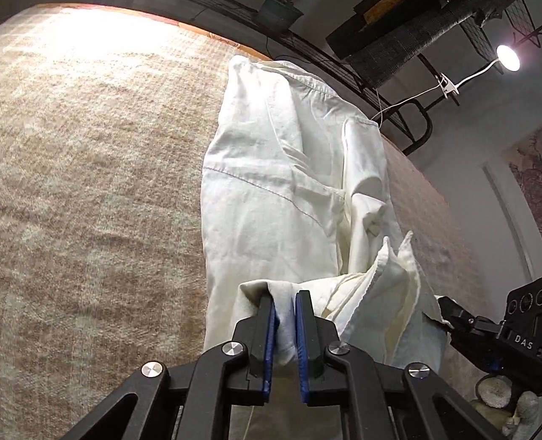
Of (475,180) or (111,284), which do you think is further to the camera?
(475,180)

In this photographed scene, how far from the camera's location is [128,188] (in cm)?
16.1

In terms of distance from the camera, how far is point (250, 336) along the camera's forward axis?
85 mm

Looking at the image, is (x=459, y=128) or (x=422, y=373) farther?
(x=459, y=128)

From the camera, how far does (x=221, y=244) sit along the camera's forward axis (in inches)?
5.43

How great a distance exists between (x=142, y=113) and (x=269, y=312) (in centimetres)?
19.9

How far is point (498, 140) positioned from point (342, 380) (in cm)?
151.6

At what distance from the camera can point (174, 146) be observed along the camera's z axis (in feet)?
0.656

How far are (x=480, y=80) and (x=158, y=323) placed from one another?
182.3 centimetres

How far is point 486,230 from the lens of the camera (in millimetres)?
950

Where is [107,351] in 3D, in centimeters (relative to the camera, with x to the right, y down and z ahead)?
(-9.1, 7.0, 10.8)

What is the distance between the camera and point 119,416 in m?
0.047

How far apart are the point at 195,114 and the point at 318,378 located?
0.238m

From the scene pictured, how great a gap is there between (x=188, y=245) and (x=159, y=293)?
3.9cm

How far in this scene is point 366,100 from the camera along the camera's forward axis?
966 mm

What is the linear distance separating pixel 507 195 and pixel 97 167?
1442 mm

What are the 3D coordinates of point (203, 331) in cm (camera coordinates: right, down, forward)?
(-4.3, 6.8, 14.8)

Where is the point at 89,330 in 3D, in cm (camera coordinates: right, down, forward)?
(-10.1, 5.9, 10.8)

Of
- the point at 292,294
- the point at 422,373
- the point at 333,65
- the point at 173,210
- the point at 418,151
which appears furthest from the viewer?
the point at 418,151

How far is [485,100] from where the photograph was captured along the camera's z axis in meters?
0.988

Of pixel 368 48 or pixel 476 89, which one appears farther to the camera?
pixel 476 89

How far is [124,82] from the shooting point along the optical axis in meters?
0.199

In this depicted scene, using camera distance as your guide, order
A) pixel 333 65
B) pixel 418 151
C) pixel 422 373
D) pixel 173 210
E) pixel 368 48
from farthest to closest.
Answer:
1. pixel 418 151
2. pixel 333 65
3. pixel 368 48
4. pixel 173 210
5. pixel 422 373
